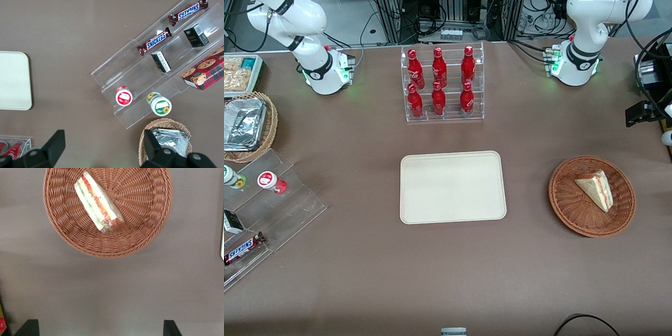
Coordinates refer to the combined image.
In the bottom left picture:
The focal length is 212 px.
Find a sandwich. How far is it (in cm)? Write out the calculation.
Location: (98, 203)
Edges: (85, 210), (107, 195)
Size in pixels = √((107 − 85)² + (210 − 195)²) = 27 px
Physical size ≈ 5.8 cm
Distance from the camera = focal length × physical size / size in pixels = 212 × 5.8 / 27 = 45.5 cm
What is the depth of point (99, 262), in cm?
59.5
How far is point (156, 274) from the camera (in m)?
0.607
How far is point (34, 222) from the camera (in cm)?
55.7
